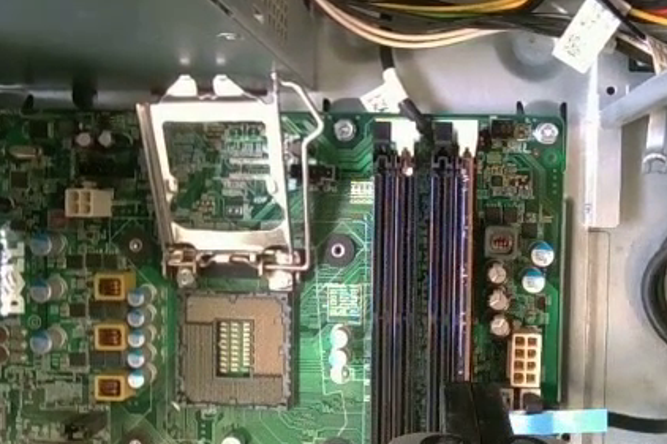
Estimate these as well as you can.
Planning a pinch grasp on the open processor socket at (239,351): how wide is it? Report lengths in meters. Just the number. 0.040
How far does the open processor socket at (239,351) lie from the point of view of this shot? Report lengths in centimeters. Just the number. 22.9
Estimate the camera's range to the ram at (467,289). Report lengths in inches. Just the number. 8.4
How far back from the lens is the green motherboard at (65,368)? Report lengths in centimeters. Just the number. 23.2
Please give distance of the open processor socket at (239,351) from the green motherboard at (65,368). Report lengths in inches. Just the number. 2.6
